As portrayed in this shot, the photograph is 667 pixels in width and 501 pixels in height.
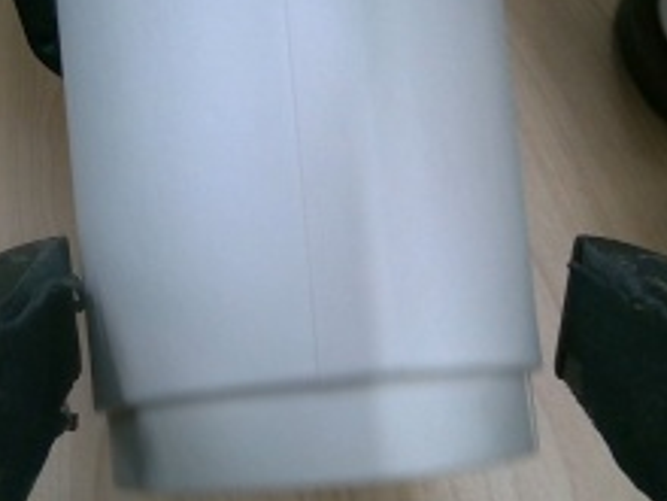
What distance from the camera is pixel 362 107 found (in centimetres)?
7.9

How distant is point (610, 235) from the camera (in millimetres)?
199

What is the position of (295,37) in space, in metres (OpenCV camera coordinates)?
(-0.005, -0.025, 0.078)

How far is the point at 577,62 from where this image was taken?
224 mm

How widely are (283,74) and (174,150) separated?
0.068 feet

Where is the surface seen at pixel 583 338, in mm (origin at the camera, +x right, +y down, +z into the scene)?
(33, 12, 92)

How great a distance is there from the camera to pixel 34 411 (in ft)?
0.246

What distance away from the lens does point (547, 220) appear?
0.657 ft

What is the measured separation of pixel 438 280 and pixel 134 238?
0.044 m

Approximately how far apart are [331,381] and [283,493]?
3.58 inches

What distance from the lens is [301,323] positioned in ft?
0.293

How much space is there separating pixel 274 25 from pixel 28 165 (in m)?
0.150

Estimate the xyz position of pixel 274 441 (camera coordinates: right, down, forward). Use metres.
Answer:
(-0.008, 0.026, 0.090)

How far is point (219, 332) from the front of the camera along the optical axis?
0.090 meters

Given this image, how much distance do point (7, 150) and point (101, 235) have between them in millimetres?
150

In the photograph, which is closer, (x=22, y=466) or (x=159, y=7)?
(x=22, y=466)

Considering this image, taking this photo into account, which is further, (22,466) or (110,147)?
(110,147)

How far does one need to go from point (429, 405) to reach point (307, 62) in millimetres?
48

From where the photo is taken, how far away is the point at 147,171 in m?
0.094

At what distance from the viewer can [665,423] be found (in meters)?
0.079
